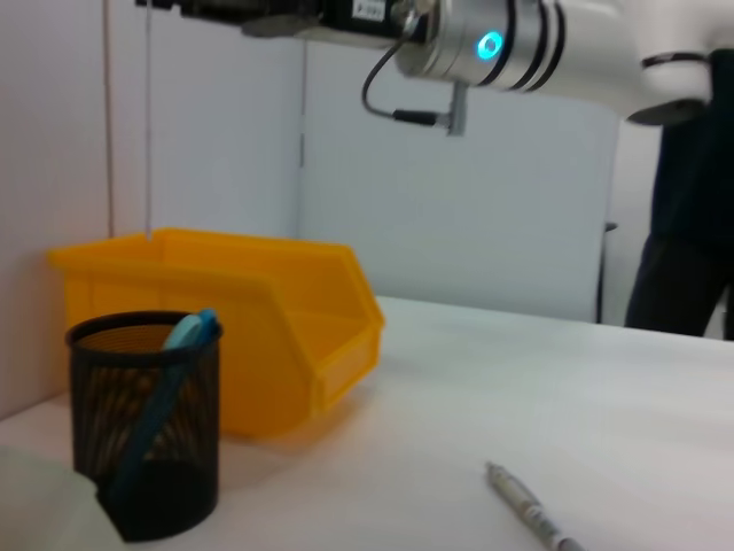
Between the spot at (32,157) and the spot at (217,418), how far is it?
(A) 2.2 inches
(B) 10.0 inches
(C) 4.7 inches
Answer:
(B)
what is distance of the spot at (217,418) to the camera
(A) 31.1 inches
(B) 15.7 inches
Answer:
(B)
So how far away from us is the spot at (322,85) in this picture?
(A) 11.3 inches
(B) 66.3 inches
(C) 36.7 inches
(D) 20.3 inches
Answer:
(C)
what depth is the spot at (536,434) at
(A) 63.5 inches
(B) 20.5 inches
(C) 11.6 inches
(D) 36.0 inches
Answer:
(B)
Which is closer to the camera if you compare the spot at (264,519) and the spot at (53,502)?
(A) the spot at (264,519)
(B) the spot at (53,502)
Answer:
(B)
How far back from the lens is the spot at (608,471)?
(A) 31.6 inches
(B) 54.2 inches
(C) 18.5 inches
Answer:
(C)
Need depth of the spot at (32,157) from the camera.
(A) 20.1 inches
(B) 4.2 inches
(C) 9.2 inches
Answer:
(A)
